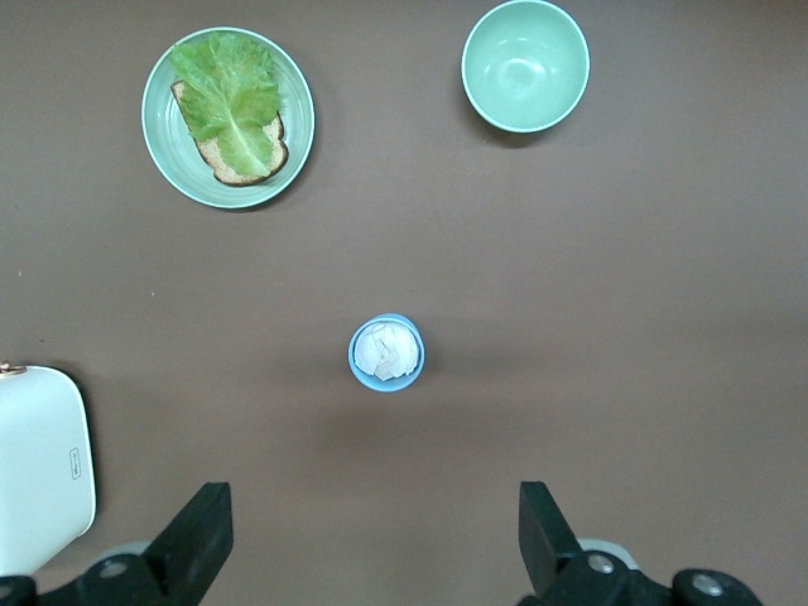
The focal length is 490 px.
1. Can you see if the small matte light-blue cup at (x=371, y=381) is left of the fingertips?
yes
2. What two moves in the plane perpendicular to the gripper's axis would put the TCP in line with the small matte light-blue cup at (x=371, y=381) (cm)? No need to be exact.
To center the small matte light-blue cup at (x=371, y=381) on the tool axis, the gripper moves 3 cm left and 5 cm down.
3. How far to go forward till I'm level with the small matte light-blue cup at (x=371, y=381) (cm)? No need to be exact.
The small matte light-blue cup at (x=371, y=381) is 36 cm ahead.
